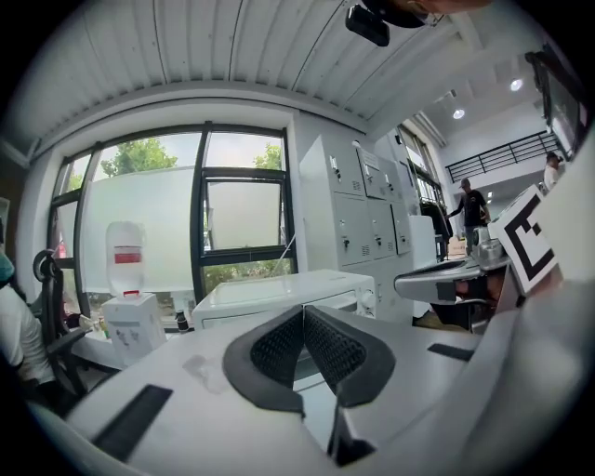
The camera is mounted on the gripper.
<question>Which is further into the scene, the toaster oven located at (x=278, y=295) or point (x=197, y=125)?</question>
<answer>point (x=197, y=125)</answer>
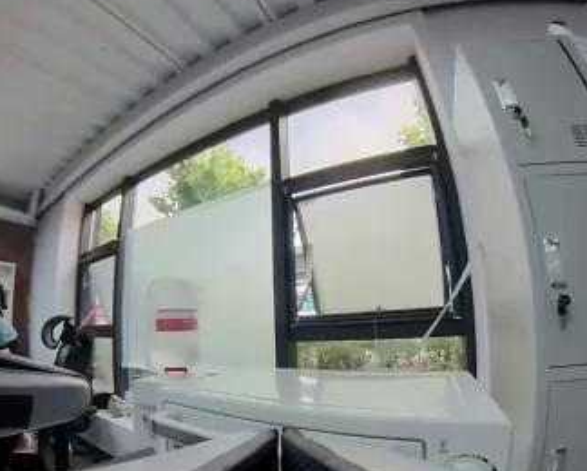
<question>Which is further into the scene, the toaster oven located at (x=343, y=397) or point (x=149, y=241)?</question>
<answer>point (x=149, y=241)</answer>
